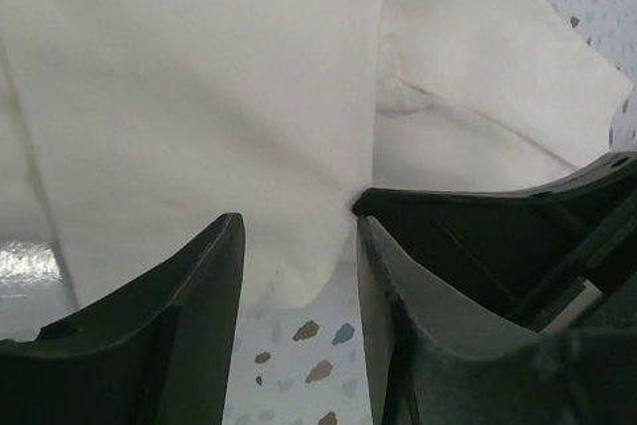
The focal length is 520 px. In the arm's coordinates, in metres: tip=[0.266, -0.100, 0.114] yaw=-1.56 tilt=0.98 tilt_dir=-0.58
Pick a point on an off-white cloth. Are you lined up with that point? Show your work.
Off-white cloth: pixel (161, 16)
Spot straight below the gripper: (150, 178)
Gap right in the image ≈ 0.006 m
Gap up in the image ≈ 0.072 m
Image right, in the arm's axes = (cos(yaw), sin(yaw)) = (cos(-1.56), sin(-1.56)) = (0.011, -1.000)
Image up, in the arm's axes = (-sin(yaw), cos(yaw)) = (1.000, 0.011)
Move = gap right * image right + gap up * image up = 0.006 * (0.011, -1.000) + 0.072 * (1.000, 0.011) = (0.072, -0.005) m
Goal = tip + move = (0.266, -0.100) + (0.072, -0.005) = (0.338, -0.105) m
Distance to move = sqrt(0.072^2 + (-0.005)^2) = 0.072 m
Lined up (within 0.02 m)? 0.072 >= 0.02, so no
